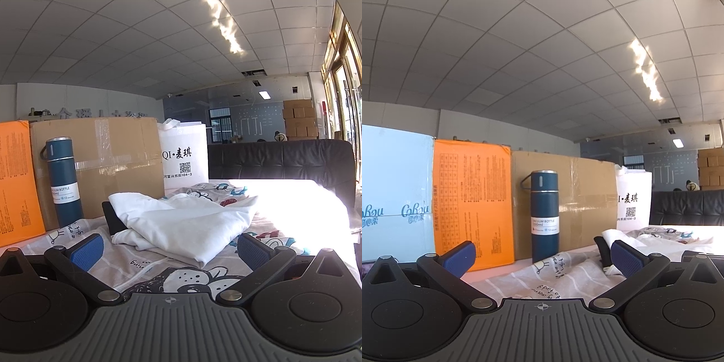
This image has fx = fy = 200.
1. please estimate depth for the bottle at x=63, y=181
39.7 cm
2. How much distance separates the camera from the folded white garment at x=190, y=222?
33.5 cm
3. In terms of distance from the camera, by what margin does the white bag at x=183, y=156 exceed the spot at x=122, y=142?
21.9 cm
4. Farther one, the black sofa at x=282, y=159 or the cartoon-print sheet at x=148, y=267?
the black sofa
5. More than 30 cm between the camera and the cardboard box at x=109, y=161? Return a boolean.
true
